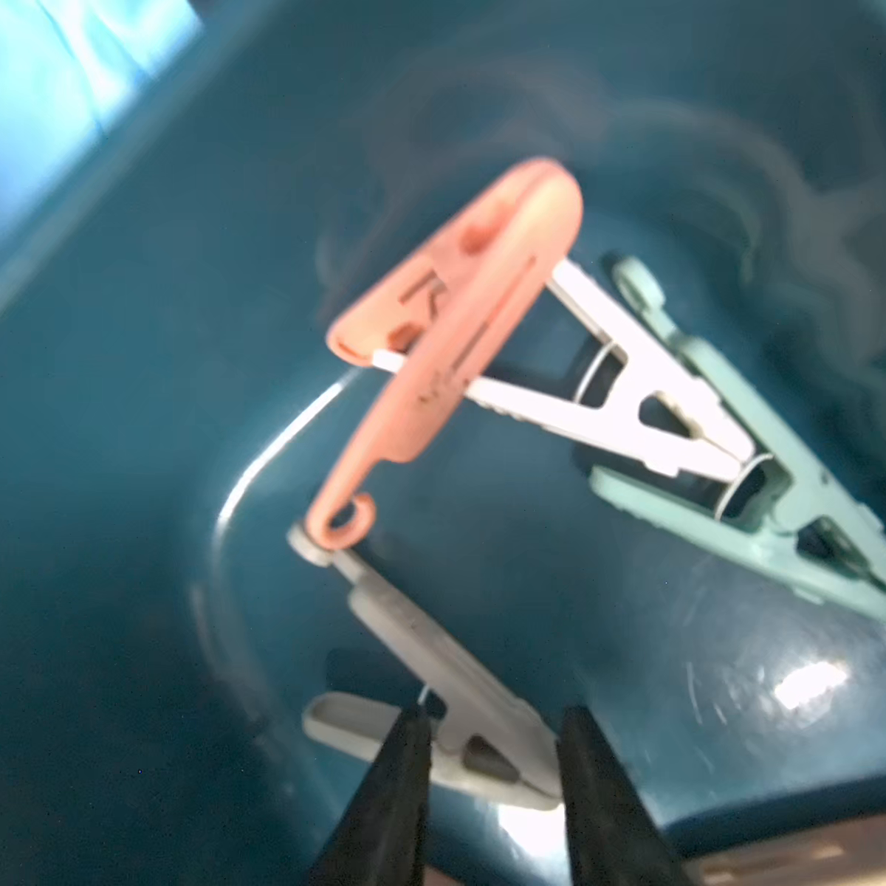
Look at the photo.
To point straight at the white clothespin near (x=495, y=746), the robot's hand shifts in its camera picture down.
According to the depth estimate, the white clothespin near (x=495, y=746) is 11 centimetres from the camera.
